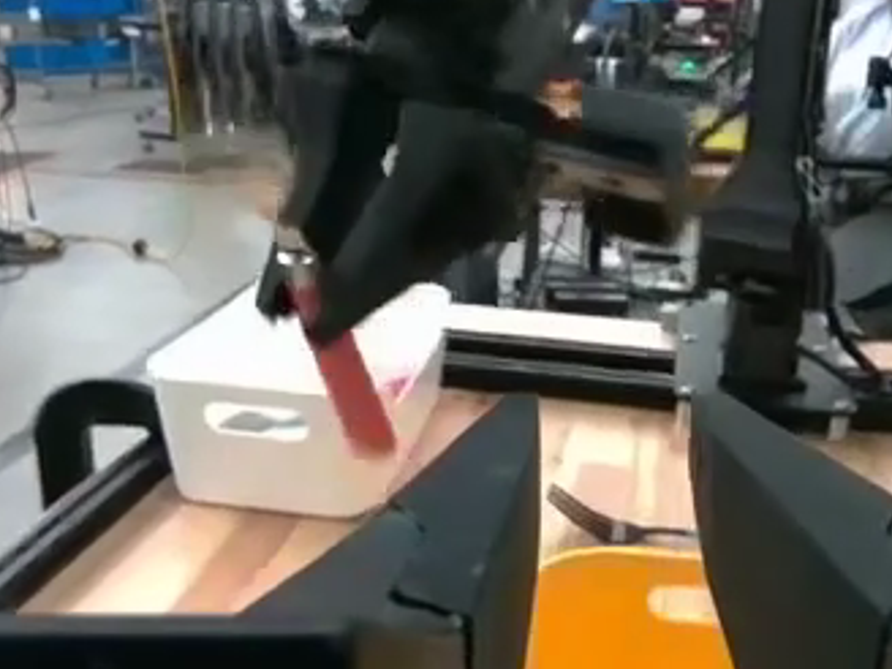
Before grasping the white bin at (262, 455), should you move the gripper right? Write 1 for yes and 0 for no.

0

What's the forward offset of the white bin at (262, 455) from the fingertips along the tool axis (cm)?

about 32.7 cm

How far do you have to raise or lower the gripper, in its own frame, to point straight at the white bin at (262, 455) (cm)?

down 20.0 cm

